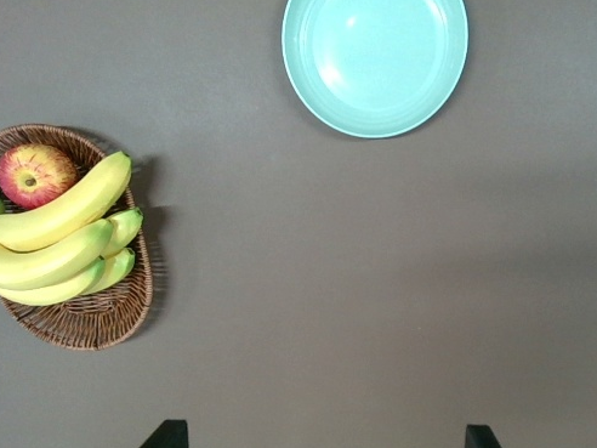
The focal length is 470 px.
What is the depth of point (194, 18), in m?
0.52
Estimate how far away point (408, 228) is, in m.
0.58
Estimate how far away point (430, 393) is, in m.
0.65
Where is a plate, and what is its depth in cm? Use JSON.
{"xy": [373, 44], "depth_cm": 51.7}
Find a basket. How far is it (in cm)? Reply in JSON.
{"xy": [95, 322], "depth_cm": 60.8}
